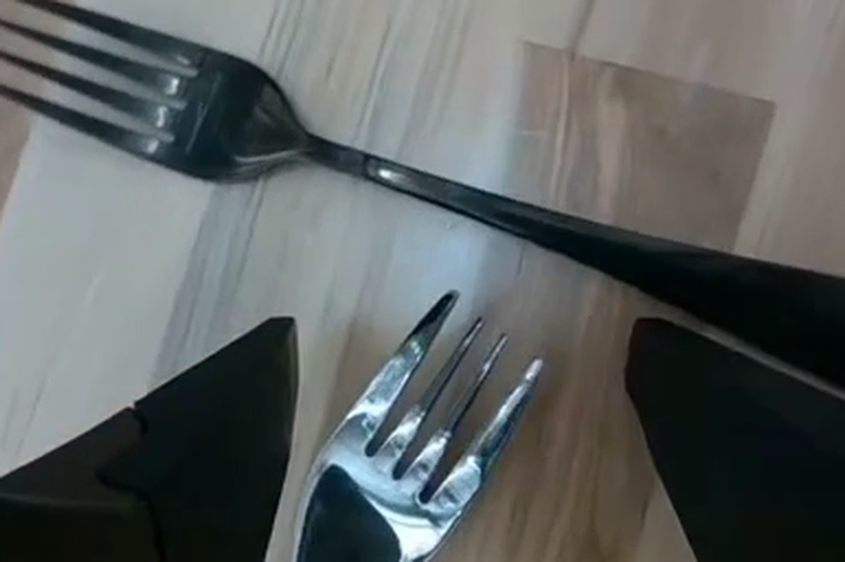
how far from the dark fork seen at [571, 231] are the gripper tips right now
(in inches) A rough figure will do. Number only.
1

how far away is the all-silver fork seen at [415, 510] from the camera in this shot
(in inches) A rough figure will do. Number only.
4

